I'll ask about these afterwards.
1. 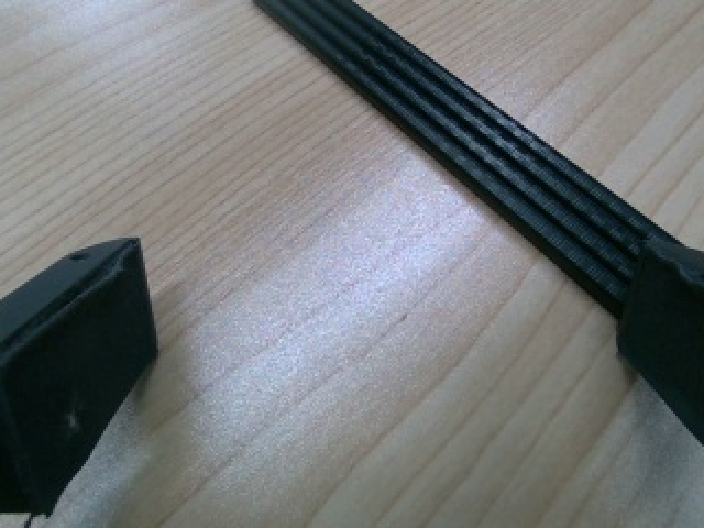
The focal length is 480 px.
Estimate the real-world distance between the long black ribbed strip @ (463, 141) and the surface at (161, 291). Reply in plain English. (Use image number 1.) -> The vector from the long black ribbed strip @ (463, 141) to the surface at (161, 291) has a length of 7.4 cm.
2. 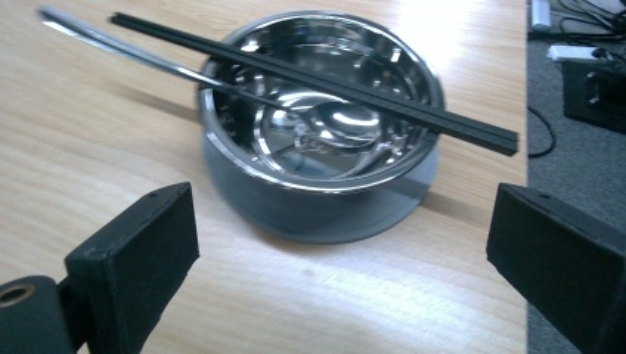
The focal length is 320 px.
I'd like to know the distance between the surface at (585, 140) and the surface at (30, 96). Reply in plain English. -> The 3D distance between the surface at (585, 140) and the surface at (30, 96) comes to 139.7 cm.
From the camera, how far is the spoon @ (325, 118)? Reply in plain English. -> The distance from the camera to the spoon @ (325, 118) comes out to 20.9 cm.
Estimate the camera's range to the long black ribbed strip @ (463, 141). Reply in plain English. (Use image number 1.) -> The distance between the lens and the long black ribbed strip @ (463, 141) is 11.0 cm.
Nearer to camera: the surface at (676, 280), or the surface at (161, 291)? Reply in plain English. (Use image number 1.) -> Of the surface at (676, 280) and the surface at (161, 291), the shallower in depth is the surface at (676, 280).
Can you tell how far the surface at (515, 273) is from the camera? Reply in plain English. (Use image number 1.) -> The surface at (515, 273) is at a depth of 10.0 cm.
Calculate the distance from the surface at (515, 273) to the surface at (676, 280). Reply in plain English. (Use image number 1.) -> Taking depth into account, the surface at (515, 273) and the surface at (676, 280) are 3.4 cm apart.
